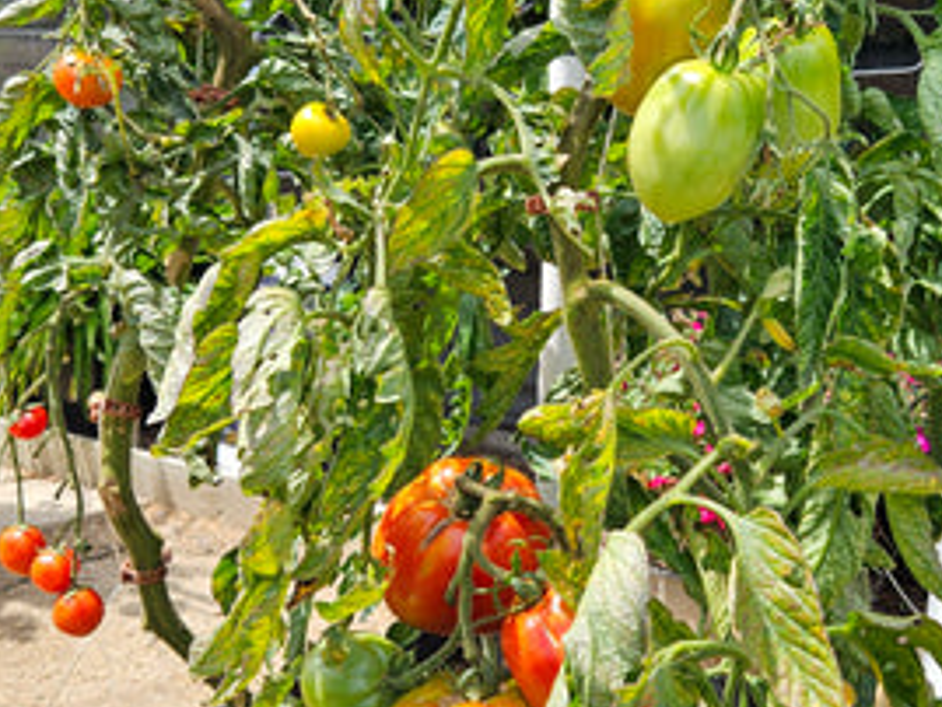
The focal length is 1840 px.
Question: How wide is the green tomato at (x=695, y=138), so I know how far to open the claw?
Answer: 2.1 inches

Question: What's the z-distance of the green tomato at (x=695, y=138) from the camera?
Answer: 31.1 inches

